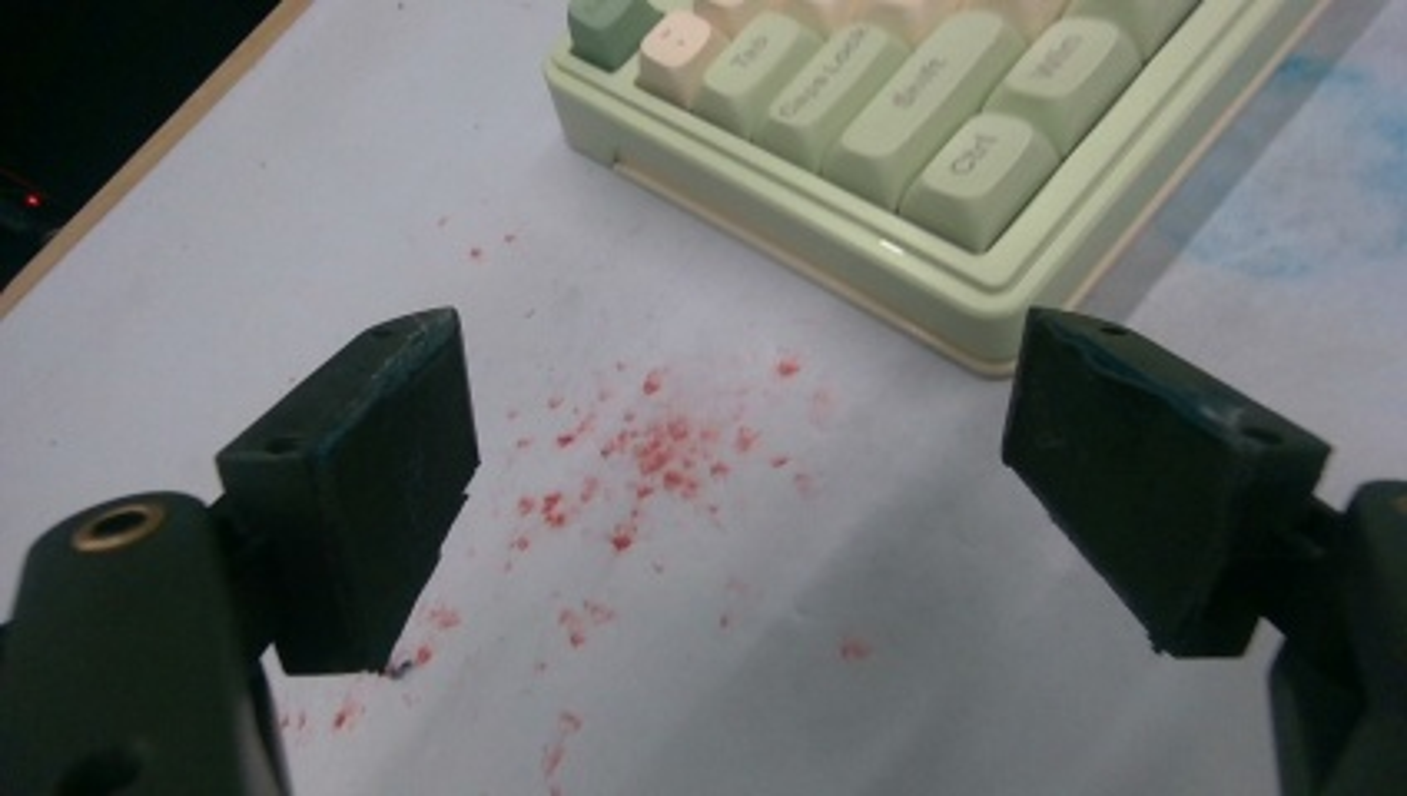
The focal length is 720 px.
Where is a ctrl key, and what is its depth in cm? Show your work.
Pixel: (983, 174)
Endpoints: (944, 151), (1018, 212)
Apparent span = sqrt((1018 - 944)^2 + (212 - 151)^2) = 96 px
True span ≈ 1.6 cm
Distance from the camera = focal length * true span / apparent span = 720 * 1.6 / 96 = 12.0 cm
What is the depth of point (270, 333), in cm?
23.7
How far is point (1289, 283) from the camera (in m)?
0.121
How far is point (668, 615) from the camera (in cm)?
14.0
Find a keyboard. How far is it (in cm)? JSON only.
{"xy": [940, 147], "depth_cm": 13.0}
